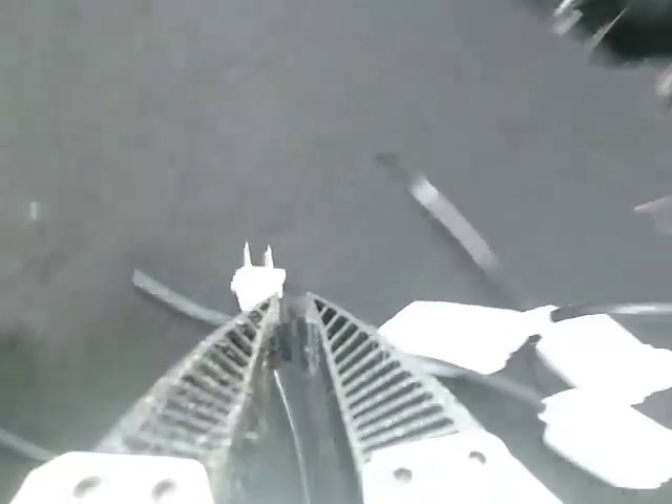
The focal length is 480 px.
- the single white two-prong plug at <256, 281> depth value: 0.241 m
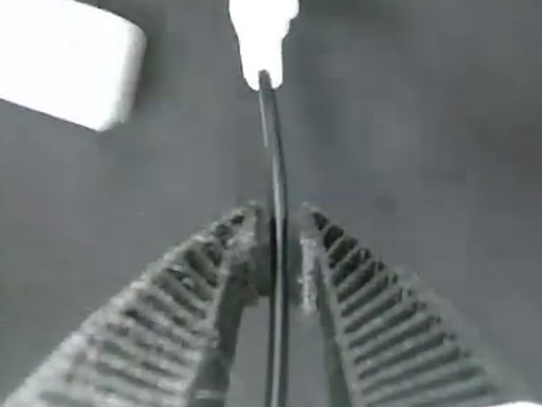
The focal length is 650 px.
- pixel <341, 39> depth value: 0.189 m
